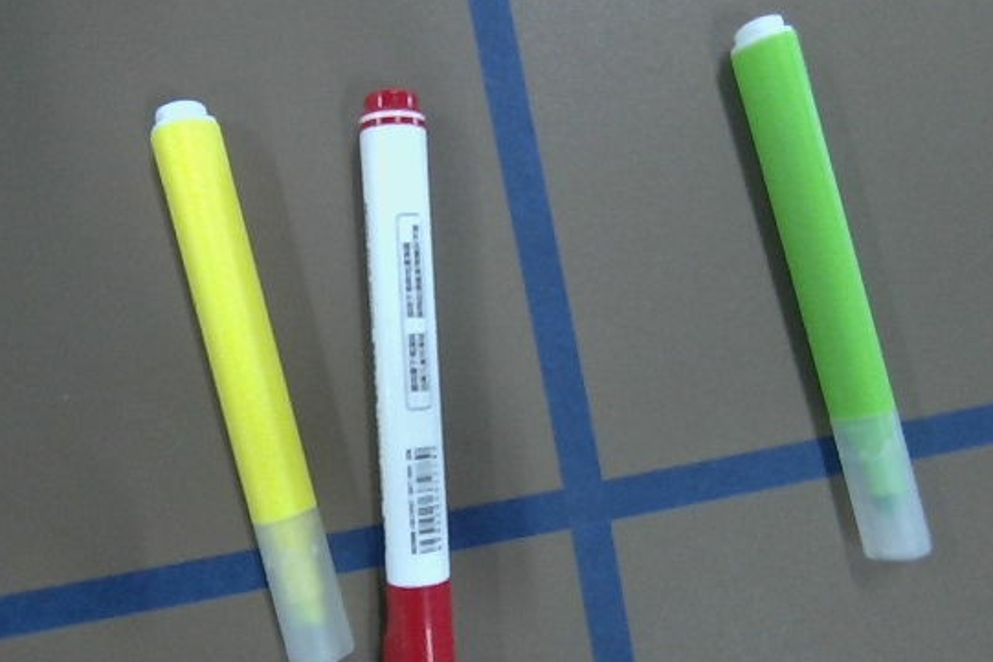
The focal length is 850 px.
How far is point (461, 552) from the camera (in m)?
0.208
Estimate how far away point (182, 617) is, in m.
0.205
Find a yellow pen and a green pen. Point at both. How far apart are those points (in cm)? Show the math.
Yellow pen: pixel (188, 138), depth ≈ 19.1 cm
Green pen: pixel (768, 54), depth ≈ 19.9 cm
Gap in the image plane ≈ 13.5 cm
Depth gap = 19.9 - 19.1 = 0.8 cm
Distance = √(gap in the image plane² + depth gap²) = √(13.5² + 0.8²) = 13.5 cm
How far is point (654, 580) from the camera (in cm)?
21.0
